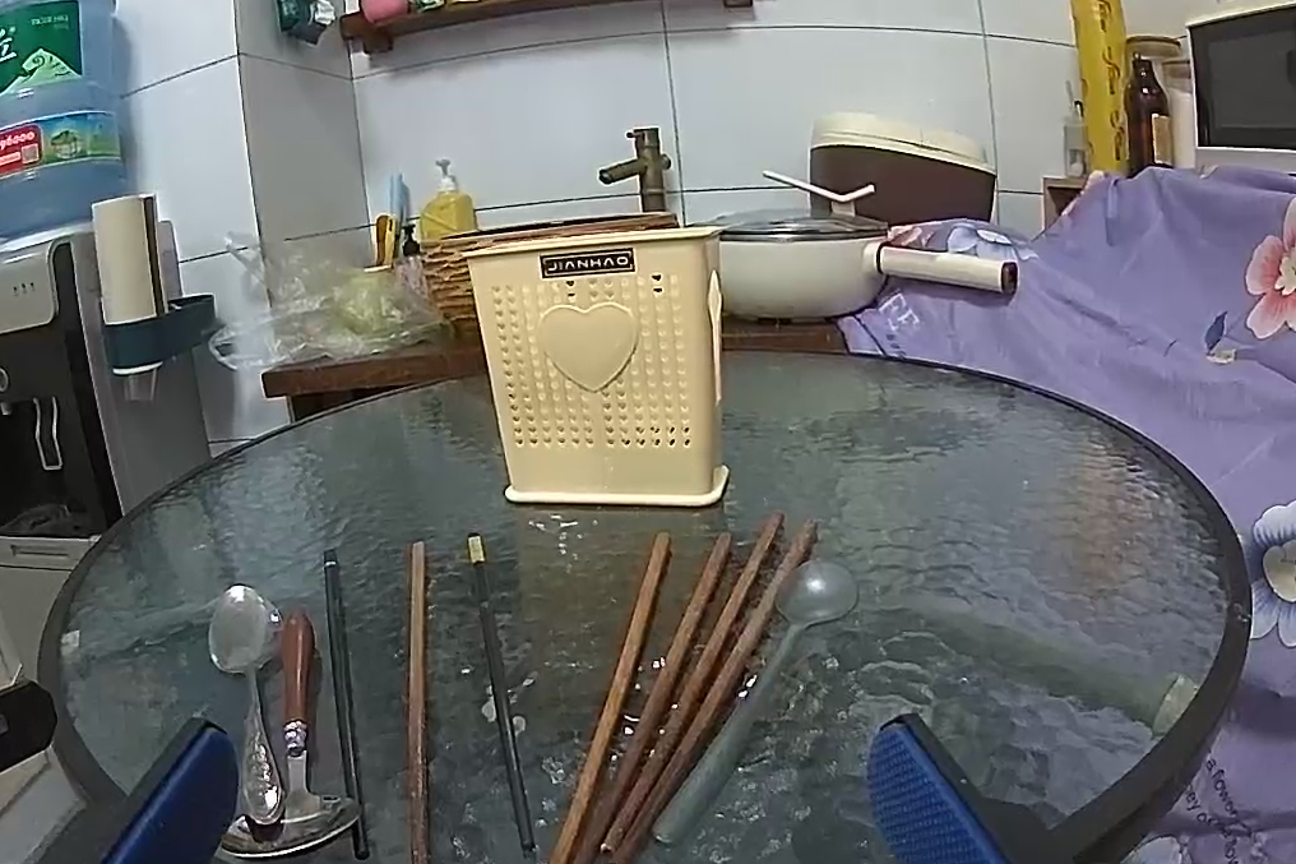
Estimate the cream perforated holder's real width, not how big it looks in the image. Round it.
=> ~13 centimetres
Can you see whether the cream perforated holder or the pale plastic spoon is farther from the camera?
=> the cream perforated holder
